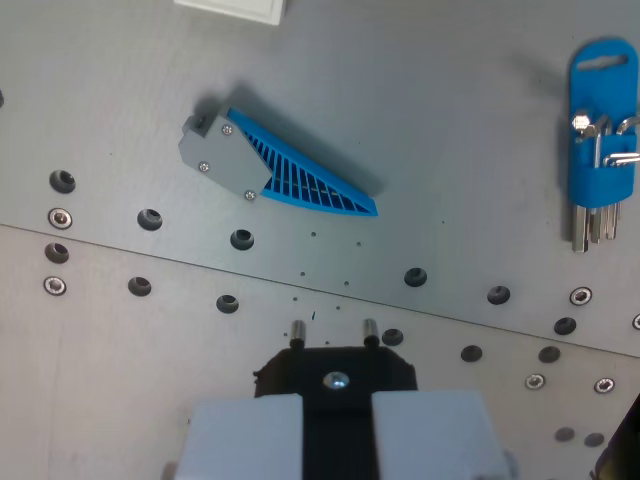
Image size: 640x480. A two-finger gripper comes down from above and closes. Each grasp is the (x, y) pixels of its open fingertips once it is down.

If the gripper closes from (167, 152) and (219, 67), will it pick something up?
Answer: No

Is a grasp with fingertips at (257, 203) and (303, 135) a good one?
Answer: Yes

